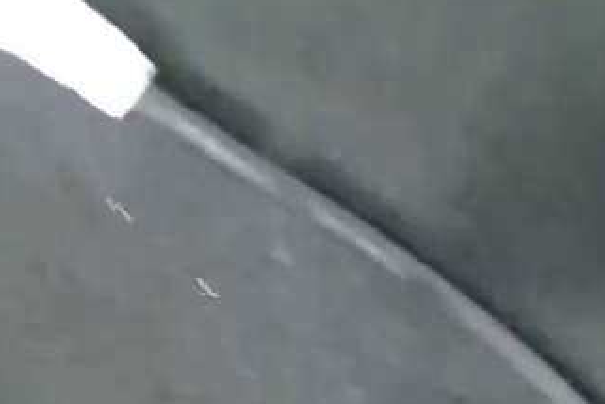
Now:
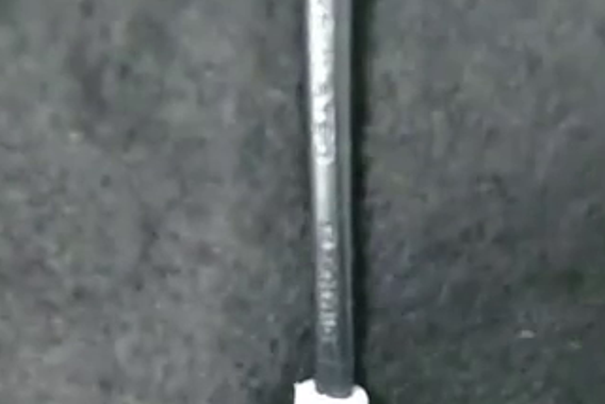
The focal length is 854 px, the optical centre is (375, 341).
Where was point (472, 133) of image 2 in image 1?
out of view
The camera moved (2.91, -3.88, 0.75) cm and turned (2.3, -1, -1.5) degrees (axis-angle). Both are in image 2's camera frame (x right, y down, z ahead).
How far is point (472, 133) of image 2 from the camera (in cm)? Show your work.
Match in image 1: out of view, so can't triangulate
Estimated depth ~ 9.0 cm
